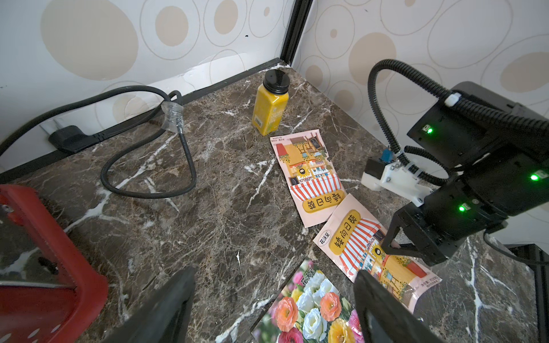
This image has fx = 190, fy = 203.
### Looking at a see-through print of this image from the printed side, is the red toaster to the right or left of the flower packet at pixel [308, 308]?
Left

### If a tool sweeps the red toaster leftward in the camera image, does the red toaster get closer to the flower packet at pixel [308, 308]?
No

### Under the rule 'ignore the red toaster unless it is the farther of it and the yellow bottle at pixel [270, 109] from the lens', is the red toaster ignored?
Yes

